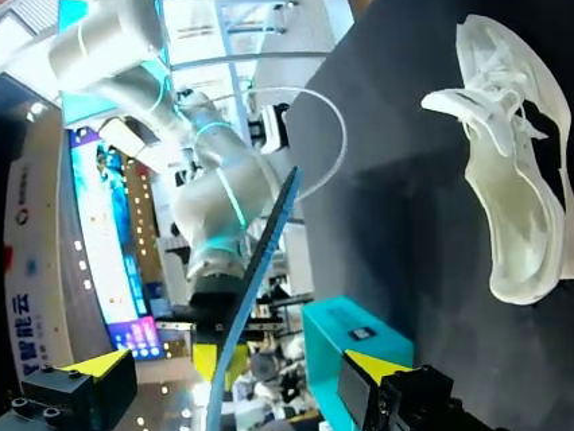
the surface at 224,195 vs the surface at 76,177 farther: surface at 76,177
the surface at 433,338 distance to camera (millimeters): 429
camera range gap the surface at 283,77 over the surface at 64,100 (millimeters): 1998
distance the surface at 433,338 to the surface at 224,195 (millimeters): 434
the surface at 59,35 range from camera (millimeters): 261
